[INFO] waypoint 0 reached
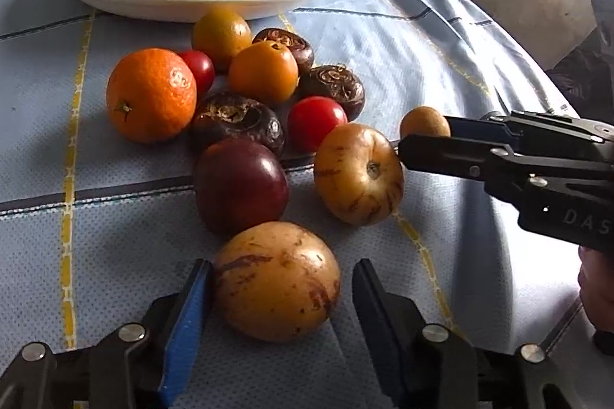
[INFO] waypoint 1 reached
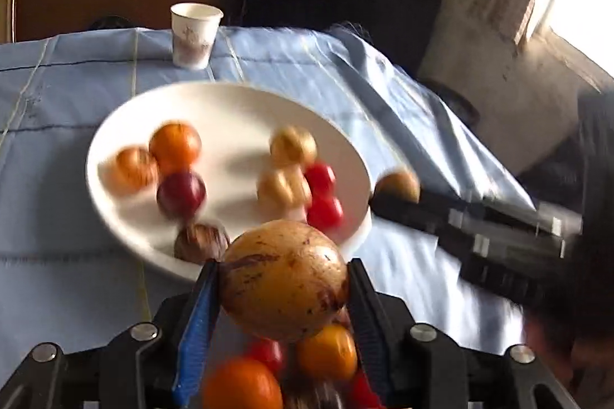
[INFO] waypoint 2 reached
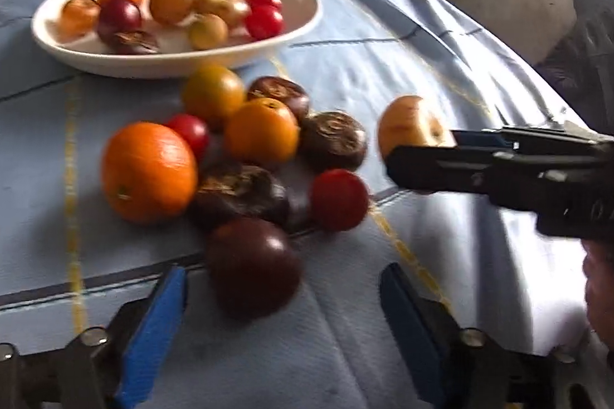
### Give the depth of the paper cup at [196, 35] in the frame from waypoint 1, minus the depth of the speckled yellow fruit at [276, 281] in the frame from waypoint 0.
324 millimeters.

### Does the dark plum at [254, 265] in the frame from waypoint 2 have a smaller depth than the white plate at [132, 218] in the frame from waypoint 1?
Yes.

